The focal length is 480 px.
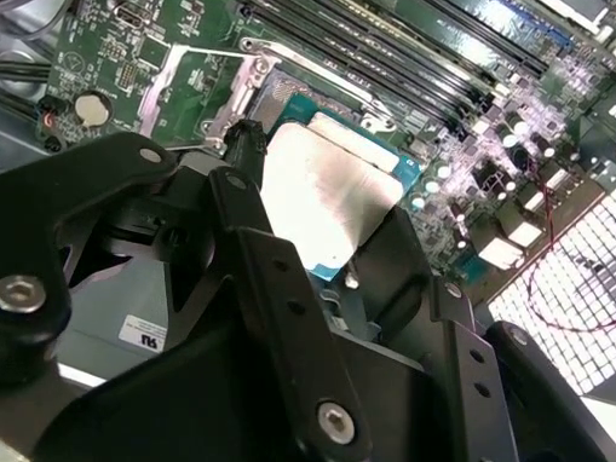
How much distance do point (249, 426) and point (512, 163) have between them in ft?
0.918

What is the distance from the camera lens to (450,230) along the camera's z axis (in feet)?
1.100

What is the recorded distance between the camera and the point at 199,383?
6.9 centimetres

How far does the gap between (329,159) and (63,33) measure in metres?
0.208

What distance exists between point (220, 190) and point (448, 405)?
0.204 ft

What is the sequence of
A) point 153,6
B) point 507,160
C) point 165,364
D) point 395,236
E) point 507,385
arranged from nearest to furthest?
point 165,364
point 507,385
point 395,236
point 153,6
point 507,160

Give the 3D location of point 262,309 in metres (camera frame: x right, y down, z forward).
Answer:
(-0.007, 0.012, 0.077)

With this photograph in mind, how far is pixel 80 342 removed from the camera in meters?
0.208

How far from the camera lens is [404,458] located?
74 millimetres

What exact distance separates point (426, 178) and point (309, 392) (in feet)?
0.854

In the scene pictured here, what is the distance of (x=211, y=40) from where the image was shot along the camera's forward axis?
0.262 meters

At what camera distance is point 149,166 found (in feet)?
0.333

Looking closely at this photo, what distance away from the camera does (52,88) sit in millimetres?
279

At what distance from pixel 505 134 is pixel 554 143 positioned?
3.4 cm

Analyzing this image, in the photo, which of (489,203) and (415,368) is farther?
(489,203)

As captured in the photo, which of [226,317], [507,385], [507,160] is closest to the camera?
[226,317]

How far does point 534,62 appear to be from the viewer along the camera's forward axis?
263mm

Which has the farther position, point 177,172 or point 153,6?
point 153,6

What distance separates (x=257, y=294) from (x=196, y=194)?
41mm

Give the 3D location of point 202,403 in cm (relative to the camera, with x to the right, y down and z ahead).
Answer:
(-1.5, 2.4, 6.7)

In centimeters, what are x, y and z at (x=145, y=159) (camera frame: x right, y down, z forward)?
(-3.5, -1.6, 10.3)

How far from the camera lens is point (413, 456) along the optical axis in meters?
0.076

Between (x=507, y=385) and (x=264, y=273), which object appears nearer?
(x=264, y=273)
